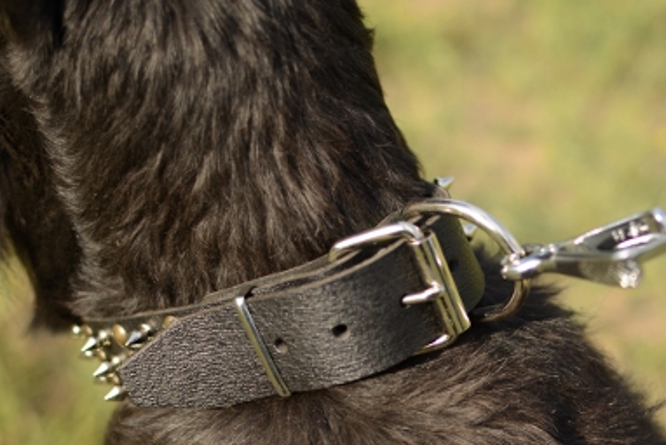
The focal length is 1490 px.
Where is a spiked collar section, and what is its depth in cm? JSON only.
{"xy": [307, 318], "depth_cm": 55.0}
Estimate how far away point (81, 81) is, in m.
0.557
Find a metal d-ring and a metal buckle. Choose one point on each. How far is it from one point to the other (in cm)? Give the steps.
Metal d-ring: pixel (492, 234), depth ≈ 55.4 cm
Metal buckle: pixel (428, 274), depth ≈ 55.7 cm
Difference in the image plane ≈ 2.8 cm
Depth difference = 55.7 - 55.4 = 0.3 cm
Total distance = √(difference in the image plane² + depth difference²) = √(2.8² + 0.3²) = 2.8 cm
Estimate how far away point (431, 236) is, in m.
0.550
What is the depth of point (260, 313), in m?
0.554
